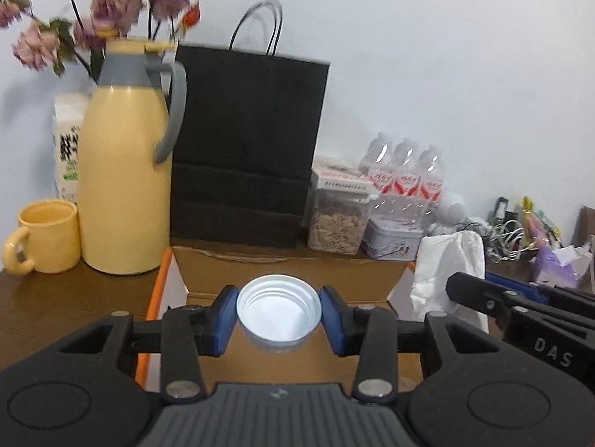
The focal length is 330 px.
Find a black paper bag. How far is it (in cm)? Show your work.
Position in the image: (247, 154)
Opposite edges: (228, 243), (253, 52)
Size in the image = √((253 − 228)² + (243 − 52)²) = 193 px
Physical size ≈ 32.8 cm
Depth = focal length × physical size ÷ size in the image = 330 × 32.8 ÷ 193 = 56.1 cm
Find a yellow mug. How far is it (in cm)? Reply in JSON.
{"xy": [46, 237], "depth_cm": 35.9}
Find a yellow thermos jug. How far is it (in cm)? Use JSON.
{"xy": [129, 181], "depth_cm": 38.1}
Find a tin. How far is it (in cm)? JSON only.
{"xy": [391, 237], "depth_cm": 59.5}
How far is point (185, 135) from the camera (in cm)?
51.6
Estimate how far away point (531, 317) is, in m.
0.110
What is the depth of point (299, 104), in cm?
51.2
